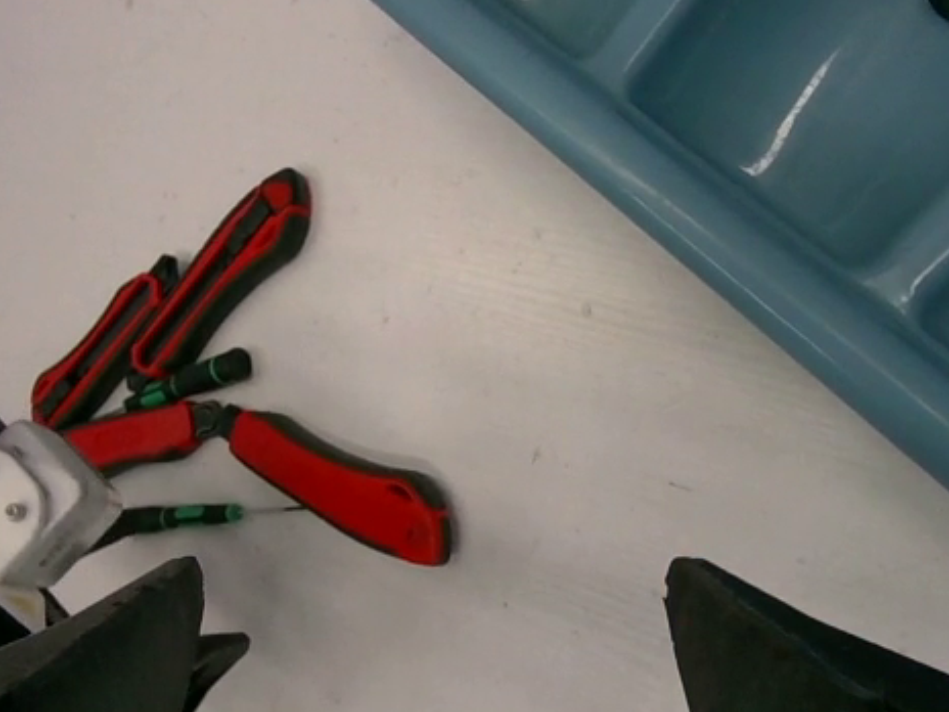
Figure out the distance from the fingertips to the red cutter handle located at x=387, y=508. 8.5 in.
